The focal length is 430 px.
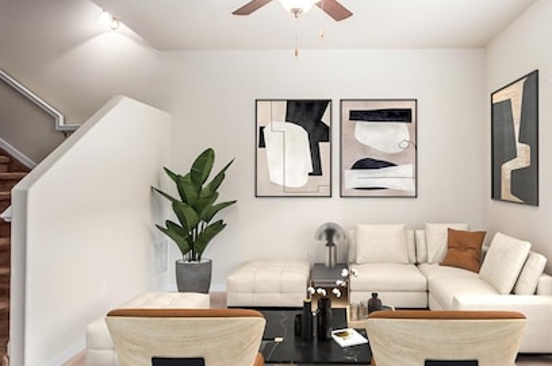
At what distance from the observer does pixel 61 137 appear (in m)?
5.53

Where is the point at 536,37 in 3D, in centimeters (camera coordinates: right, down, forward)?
(228, -128, 350)

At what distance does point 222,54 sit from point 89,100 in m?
1.73

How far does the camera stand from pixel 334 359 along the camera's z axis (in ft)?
8.72

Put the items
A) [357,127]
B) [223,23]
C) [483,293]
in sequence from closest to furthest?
1. [483,293]
2. [223,23]
3. [357,127]

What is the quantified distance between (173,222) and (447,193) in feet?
10.8

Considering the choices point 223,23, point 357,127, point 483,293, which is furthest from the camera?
point 357,127

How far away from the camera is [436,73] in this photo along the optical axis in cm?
500

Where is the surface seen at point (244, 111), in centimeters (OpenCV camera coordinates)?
(-37, -88, 532)

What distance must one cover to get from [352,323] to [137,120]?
2.94 meters

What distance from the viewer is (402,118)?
5.04m

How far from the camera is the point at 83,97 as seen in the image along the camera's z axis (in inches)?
220

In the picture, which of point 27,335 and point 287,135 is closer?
point 27,335

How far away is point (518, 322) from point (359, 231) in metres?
3.08

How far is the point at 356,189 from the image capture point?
515 centimetres

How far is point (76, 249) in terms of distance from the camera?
3.66 metres

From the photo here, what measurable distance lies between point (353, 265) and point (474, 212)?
167 centimetres

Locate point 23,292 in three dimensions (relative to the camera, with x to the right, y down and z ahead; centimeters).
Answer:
(-167, 73, 312)

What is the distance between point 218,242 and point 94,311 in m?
1.74

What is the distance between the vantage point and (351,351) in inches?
108

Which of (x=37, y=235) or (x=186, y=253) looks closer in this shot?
(x=37, y=235)

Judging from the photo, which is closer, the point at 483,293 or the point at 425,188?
the point at 483,293

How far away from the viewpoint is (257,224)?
533cm
